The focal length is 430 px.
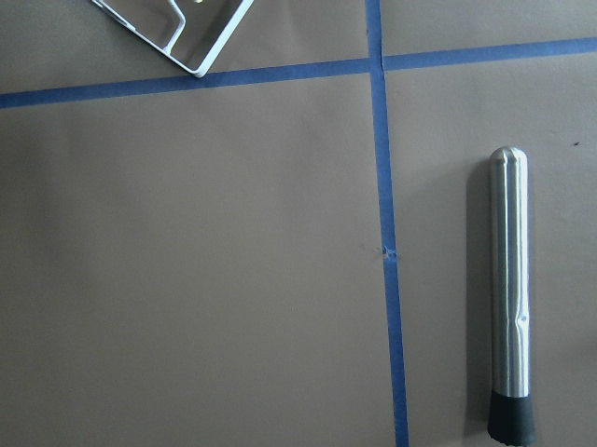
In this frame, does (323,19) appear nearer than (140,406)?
Yes

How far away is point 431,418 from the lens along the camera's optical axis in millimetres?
329

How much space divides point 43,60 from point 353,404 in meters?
0.335

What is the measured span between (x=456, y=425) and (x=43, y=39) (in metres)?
0.412

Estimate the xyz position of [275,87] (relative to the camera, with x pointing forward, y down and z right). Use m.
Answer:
(0.304, -0.097, -0.016)

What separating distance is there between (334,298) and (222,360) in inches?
3.79

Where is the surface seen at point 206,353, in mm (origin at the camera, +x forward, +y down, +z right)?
(325, 96, -69)

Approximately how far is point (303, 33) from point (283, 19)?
17mm

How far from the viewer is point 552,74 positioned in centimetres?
30.1

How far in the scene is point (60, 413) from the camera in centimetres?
33.1

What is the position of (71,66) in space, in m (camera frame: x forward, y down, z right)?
(0.303, -0.112, -0.160)

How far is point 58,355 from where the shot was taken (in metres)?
0.326

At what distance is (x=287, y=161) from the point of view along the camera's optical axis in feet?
1.015

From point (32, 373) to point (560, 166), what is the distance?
41.8 cm

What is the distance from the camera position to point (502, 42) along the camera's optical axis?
0.981ft

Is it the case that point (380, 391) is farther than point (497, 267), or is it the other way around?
point (380, 391)

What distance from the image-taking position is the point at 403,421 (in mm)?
329

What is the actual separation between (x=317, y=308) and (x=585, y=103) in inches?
9.39

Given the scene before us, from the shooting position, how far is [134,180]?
0.312 meters

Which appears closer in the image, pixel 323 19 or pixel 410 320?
pixel 323 19

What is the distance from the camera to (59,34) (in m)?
0.301
